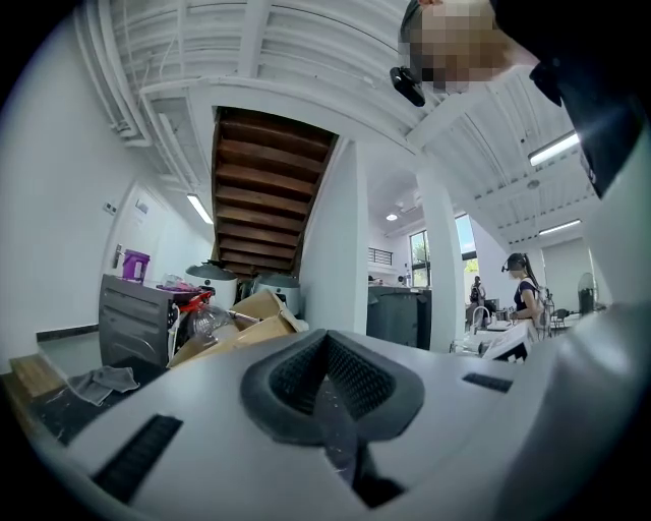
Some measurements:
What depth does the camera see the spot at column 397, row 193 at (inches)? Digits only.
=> 146.2
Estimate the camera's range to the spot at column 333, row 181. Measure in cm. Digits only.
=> 174.3
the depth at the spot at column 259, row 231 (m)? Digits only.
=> 2.088
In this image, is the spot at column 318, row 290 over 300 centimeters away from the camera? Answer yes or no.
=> no
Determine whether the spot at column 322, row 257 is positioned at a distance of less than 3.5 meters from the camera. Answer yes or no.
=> yes
